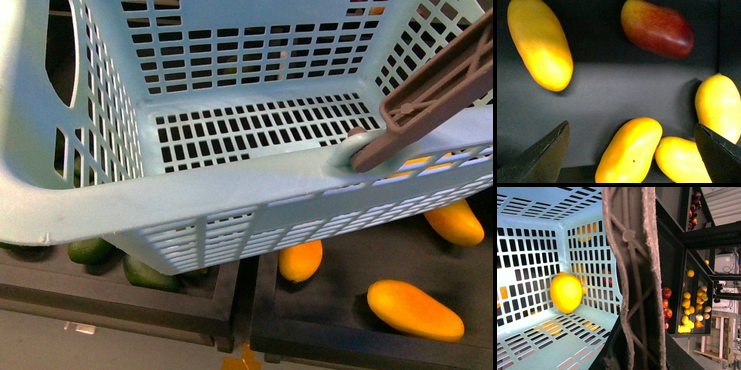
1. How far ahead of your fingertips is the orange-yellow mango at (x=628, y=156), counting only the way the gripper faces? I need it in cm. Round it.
The orange-yellow mango at (x=628, y=156) is 4 centimeters ahead.
